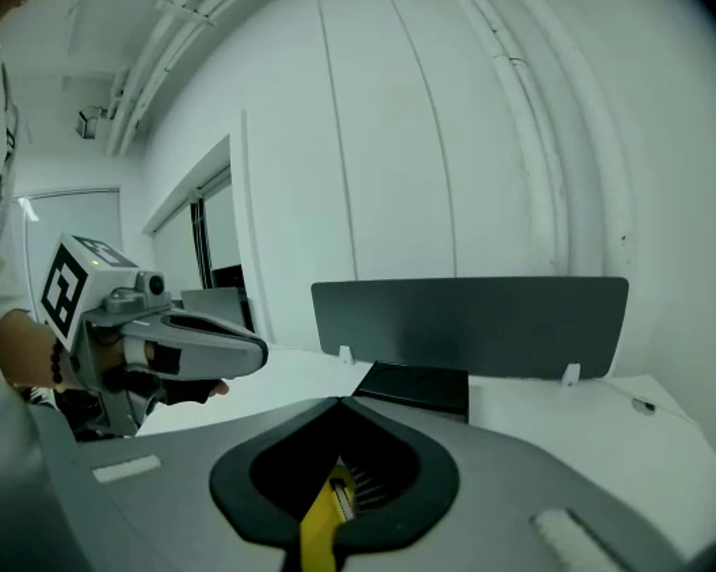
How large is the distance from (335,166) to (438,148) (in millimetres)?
321

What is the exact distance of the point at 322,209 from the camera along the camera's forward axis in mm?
676

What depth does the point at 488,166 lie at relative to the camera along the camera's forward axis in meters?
0.456

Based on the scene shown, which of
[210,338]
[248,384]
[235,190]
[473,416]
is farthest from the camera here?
[235,190]

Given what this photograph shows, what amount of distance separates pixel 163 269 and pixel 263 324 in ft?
6.490

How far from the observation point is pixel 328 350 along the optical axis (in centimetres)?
63.4

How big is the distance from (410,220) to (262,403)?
2.055 feet

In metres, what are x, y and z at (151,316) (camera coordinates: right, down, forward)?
(-0.178, 0.024, 0.127)

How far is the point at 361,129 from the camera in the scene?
0.566 m

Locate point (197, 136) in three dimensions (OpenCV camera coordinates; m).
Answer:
(-0.964, -0.953, 0.896)

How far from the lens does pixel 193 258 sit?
53.48 inches

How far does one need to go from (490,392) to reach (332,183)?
0.736 metres

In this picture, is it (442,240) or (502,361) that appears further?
(442,240)

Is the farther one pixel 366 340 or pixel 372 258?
pixel 372 258

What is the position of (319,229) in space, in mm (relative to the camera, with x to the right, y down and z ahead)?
(-132, -197, 693)

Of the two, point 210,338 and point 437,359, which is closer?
point 210,338

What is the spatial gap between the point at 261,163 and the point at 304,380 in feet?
2.818

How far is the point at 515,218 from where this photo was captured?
456mm

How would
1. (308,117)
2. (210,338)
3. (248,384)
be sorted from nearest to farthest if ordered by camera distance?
(210,338), (248,384), (308,117)

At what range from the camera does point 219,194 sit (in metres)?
1.157

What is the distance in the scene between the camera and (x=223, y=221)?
1180mm

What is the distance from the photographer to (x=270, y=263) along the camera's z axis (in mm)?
818

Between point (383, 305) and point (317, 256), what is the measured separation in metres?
0.326
